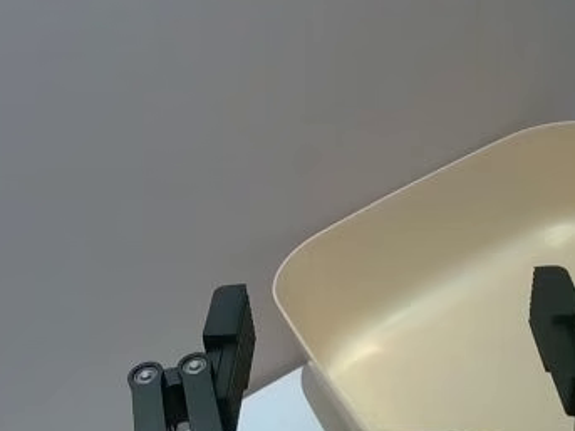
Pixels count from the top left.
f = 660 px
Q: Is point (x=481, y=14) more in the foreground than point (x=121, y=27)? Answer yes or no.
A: no
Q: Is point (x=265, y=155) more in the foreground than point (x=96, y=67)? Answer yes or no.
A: no
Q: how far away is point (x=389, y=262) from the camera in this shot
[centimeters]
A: about 41.4 centimeters
